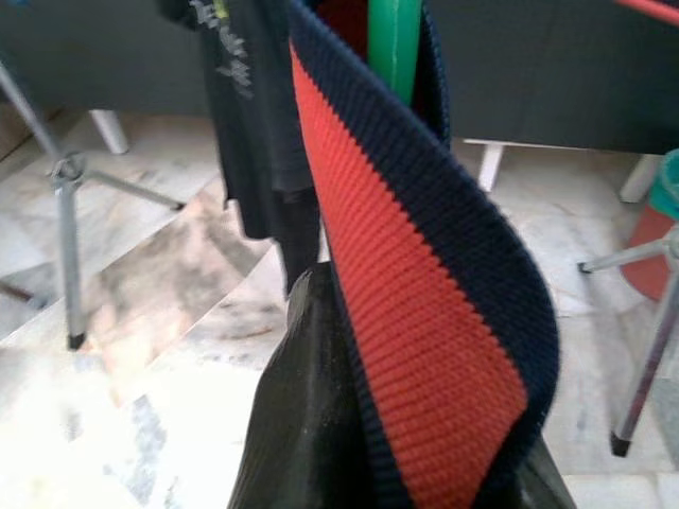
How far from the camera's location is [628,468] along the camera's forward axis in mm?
697

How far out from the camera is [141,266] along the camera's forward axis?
100.4 centimetres

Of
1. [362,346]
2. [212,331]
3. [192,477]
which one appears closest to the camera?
[362,346]

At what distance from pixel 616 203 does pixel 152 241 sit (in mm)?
1185

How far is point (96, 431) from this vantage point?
76.6 cm

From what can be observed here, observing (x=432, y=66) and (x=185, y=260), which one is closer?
(x=432, y=66)

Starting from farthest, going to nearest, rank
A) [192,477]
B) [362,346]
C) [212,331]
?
[212,331] → [192,477] → [362,346]

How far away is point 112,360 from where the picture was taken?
85.2 cm

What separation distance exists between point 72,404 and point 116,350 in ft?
0.392

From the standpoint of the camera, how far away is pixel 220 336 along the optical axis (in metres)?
0.880

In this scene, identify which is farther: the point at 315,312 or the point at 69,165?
the point at 69,165

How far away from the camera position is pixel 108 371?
83.6cm

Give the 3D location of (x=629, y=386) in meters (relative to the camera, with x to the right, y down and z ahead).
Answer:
(0.482, 0.221, 0.717)

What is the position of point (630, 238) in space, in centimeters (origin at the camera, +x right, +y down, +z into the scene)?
(67.6, -4.1, 100.1)

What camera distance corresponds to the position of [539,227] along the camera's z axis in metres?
1.048

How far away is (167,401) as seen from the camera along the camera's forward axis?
2.611 ft

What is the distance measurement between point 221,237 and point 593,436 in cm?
88.0

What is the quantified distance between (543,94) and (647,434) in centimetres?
64.2

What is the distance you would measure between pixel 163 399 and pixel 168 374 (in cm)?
4.8

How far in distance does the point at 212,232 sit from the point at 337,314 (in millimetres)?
1057

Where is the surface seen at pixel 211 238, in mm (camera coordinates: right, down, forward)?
(-328, -43, 1059)

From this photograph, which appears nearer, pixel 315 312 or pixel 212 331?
pixel 315 312

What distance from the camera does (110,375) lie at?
2.728ft
